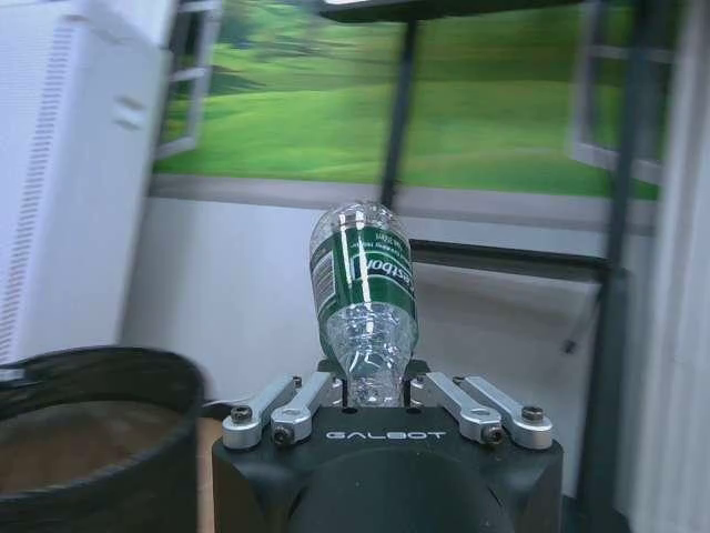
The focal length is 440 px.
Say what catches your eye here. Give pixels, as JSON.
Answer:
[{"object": "bin", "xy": [94, 434]}, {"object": "bottle", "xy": [365, 293]}]

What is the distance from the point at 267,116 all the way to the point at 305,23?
318 millimetres

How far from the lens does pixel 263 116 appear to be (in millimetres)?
1415

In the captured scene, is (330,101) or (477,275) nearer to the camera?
(477,275)

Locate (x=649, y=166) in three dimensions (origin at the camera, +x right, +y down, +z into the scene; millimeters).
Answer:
(702, -244, 1007)

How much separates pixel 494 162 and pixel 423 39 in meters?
0.421

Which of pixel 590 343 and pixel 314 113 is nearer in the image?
pixel 590 343

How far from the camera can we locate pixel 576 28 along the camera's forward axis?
1097 millimetres

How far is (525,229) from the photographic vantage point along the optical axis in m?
1.099

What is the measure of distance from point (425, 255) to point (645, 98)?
57.0 cm

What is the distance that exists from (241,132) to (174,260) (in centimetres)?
48.9

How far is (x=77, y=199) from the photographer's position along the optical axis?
1041 mm

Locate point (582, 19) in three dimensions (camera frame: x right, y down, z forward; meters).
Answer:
(0.594, -0.638, 1.093)

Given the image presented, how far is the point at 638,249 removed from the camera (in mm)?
1000

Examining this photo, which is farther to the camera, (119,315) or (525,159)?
(119,315)

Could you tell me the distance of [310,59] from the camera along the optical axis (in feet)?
4.503

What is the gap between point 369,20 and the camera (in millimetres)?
1099

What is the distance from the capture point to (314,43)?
1371 mm
